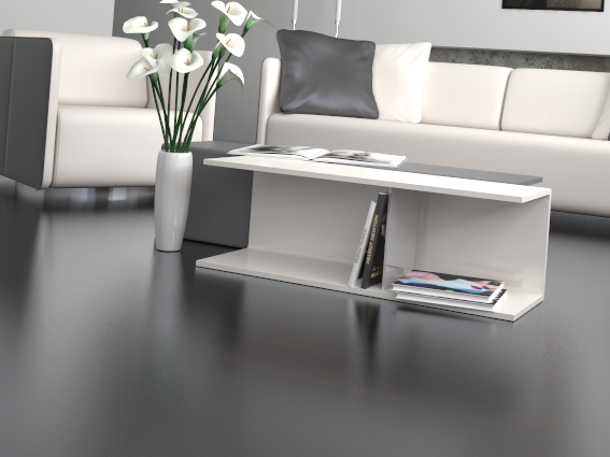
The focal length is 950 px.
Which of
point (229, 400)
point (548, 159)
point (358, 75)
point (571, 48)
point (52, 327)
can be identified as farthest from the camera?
point (571, 48)

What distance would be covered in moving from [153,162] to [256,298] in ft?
5.73

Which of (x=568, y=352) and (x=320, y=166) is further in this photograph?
(x=320, y=166)

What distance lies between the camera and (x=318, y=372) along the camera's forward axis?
76.6 inches

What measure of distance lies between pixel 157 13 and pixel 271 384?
686 centimetres

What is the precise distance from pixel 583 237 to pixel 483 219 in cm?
131

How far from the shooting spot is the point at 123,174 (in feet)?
13.3

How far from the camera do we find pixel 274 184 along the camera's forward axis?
10.0ft

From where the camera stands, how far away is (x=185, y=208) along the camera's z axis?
3.06 m

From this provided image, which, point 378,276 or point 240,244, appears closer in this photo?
point 378,276

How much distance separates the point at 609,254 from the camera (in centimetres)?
350

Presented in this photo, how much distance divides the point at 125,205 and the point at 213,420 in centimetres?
241

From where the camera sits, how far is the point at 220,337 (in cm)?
216

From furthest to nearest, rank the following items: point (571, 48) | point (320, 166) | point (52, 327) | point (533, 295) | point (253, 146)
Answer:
point (571, 48) → point (253, 146) → point (320, 166) → point (533, 295) → point (52, 327)

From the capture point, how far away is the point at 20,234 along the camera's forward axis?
321 cm

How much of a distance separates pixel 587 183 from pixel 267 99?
168cm

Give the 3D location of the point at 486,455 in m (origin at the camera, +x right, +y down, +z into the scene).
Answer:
(0.29, 0.36, 1.57)

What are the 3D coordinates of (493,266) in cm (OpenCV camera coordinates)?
(54, 11, 273)

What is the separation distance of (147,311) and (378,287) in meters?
0.65

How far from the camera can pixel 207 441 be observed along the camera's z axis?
1.58 metres

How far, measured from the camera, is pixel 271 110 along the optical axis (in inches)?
192

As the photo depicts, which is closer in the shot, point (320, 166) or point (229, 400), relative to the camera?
point (229, 400)

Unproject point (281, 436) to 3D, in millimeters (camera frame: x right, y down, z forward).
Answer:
(-35, 329, 1612)
